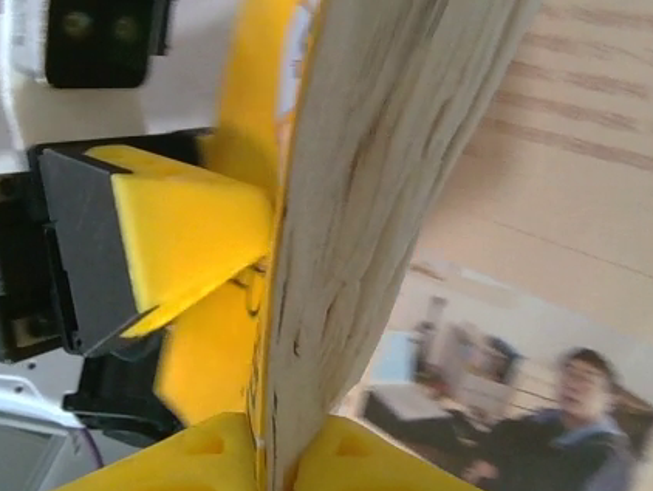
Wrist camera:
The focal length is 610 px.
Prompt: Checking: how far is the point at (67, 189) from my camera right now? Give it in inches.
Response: 6.3 inches

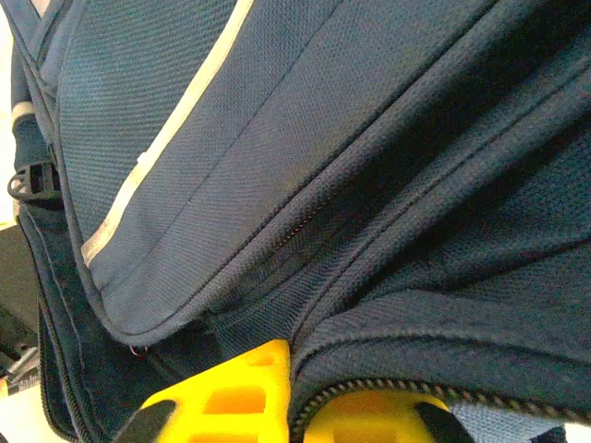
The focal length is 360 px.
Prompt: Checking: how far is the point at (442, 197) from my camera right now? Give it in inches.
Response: 2.8 inches

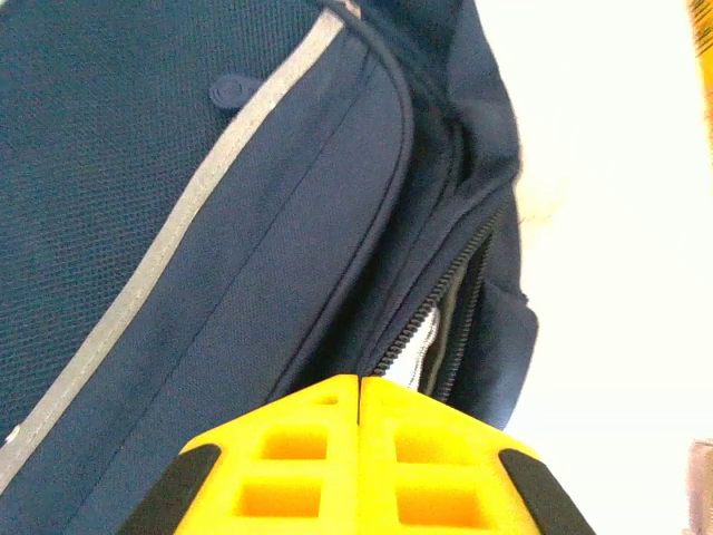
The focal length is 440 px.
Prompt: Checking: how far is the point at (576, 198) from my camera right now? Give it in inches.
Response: 9.3 inches

